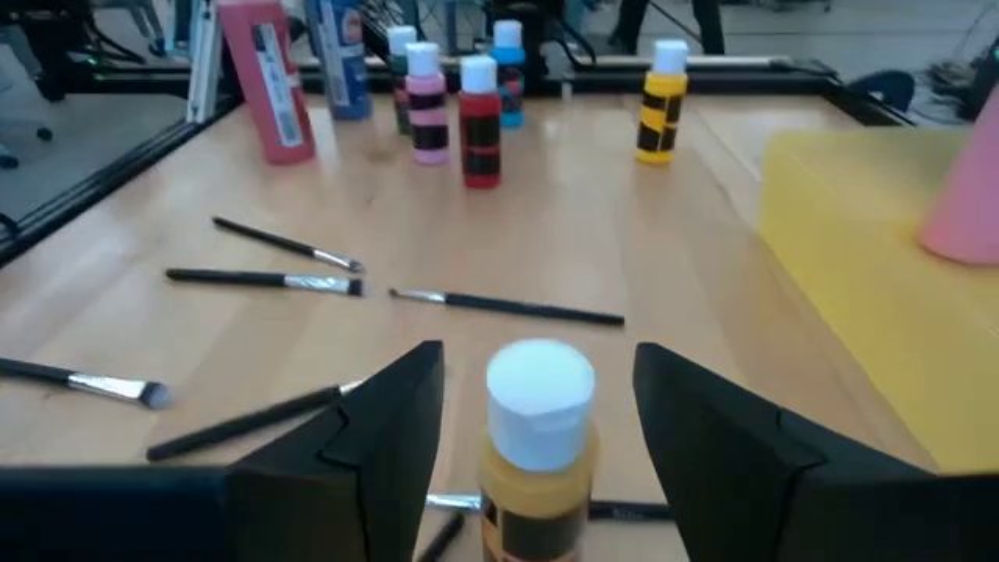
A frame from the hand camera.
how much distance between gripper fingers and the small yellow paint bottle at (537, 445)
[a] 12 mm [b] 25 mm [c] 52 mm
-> b
